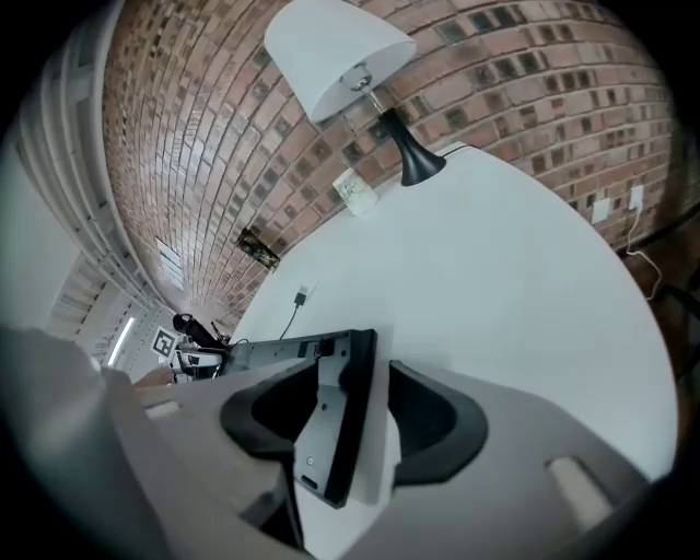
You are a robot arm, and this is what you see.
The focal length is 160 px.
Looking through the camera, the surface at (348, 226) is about 35.3 centimeters away.
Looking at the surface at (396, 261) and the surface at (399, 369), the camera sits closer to the surface at (399, 369).
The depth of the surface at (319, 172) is 41.1 centimeters.
